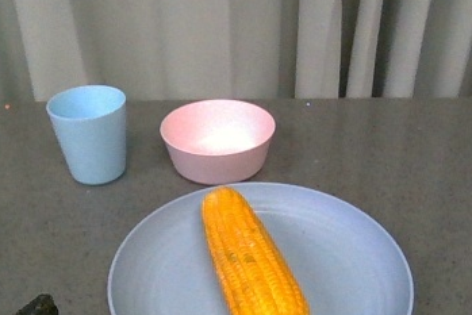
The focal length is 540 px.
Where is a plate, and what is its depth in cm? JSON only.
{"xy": [349, 267], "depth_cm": 43.5}
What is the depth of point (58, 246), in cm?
47.3
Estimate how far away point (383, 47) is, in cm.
70.3
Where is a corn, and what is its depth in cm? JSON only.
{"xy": [268, 307], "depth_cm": 35.0}
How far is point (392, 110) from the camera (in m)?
0.693
